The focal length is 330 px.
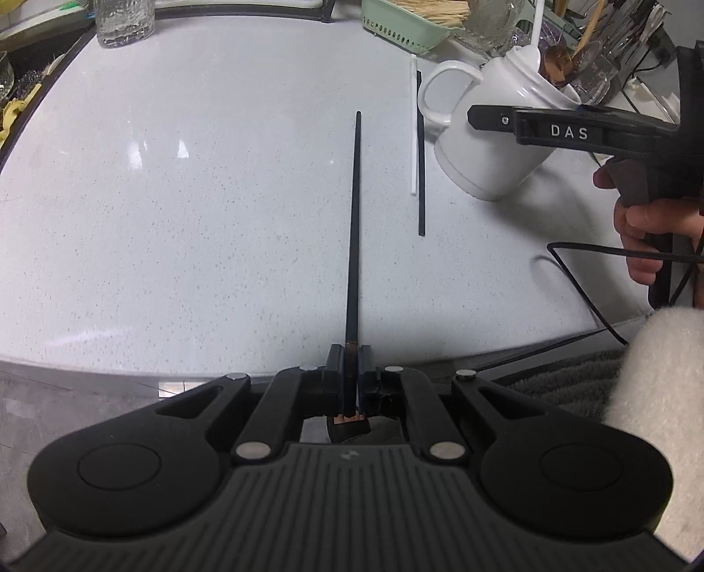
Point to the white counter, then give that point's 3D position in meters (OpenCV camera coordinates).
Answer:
(176,198), at (-0.115, -0.052, 0.192)

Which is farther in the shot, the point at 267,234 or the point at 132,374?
the point at 267,234

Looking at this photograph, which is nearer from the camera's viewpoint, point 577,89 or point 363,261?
point 363,261

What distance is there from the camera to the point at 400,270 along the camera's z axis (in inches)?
8.70

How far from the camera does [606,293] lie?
0.299m

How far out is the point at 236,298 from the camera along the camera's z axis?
180 millimetres

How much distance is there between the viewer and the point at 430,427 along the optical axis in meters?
0.069

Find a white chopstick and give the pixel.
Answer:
[414, 132]

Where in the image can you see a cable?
(581,291)

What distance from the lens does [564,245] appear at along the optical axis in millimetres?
292

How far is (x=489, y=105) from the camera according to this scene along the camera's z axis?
199 mm

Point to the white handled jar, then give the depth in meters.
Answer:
(484, 145), 0.230 meters

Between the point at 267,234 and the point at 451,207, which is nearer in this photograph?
the point at 267,234

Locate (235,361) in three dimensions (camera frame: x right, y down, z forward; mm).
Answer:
(-63, 44, 167)

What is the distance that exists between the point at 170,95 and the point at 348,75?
180 mm

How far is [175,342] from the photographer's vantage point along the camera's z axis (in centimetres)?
16.0

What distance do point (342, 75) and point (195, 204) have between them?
8.40 inches

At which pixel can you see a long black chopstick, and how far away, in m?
(354,220), 0.225 m

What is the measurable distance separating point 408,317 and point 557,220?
0.767ft

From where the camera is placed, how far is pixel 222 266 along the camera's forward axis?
185mm

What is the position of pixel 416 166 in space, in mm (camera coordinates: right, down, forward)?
(55, -95, 268)

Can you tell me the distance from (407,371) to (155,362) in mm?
133
